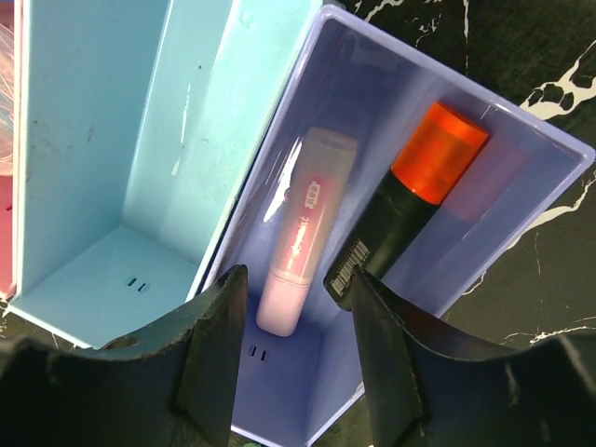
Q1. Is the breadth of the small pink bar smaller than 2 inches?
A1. Yes.

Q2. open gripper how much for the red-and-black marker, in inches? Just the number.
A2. 1.0

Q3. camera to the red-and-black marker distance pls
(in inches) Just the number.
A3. 6.0

